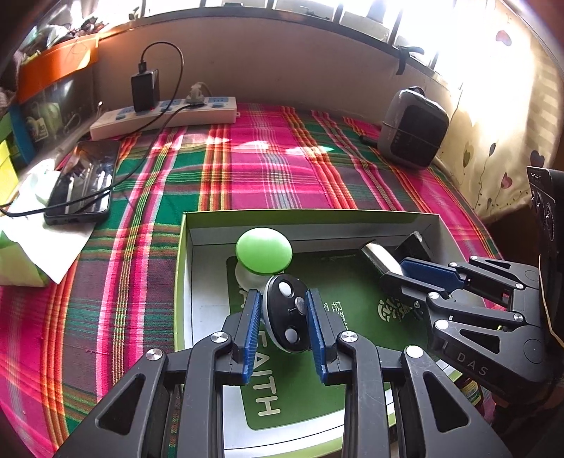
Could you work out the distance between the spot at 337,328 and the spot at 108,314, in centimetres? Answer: 14.7
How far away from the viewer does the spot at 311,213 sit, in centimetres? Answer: 15.4
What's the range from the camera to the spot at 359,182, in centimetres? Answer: 25.6
